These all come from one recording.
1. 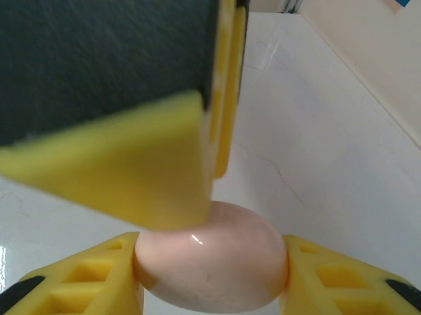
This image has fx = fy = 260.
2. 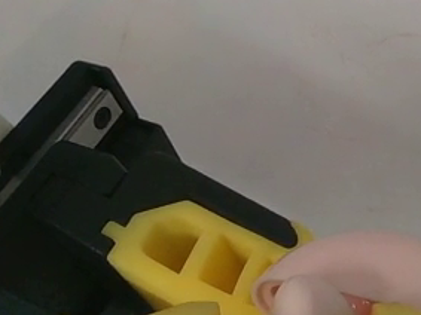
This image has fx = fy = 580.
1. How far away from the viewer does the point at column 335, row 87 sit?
33.1cm.
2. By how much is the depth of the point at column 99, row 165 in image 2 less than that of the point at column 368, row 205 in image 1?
22.3cm.
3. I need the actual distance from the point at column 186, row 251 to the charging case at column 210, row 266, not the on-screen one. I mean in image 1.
0.7cm.
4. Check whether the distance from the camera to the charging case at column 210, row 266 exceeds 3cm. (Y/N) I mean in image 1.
Y.
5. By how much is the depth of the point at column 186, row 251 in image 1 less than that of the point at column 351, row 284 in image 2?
3.0cm.
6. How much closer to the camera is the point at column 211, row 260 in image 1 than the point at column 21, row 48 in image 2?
41.1cm.
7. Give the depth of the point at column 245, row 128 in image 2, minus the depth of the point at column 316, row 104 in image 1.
-11.1cm.
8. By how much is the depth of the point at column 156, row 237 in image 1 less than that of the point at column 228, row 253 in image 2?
5.3cm.
